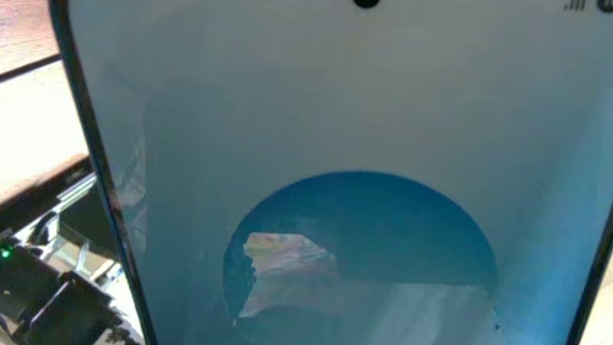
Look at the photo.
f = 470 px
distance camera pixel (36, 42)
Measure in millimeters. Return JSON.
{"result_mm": 348}
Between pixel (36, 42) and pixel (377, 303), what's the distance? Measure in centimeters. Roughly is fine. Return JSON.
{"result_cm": 35}
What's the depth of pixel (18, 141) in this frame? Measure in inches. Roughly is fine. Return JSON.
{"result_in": 17}
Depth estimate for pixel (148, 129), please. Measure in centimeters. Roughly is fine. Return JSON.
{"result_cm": 7}
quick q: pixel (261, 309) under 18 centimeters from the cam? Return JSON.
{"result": true}
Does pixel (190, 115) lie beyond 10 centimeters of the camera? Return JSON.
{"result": false}
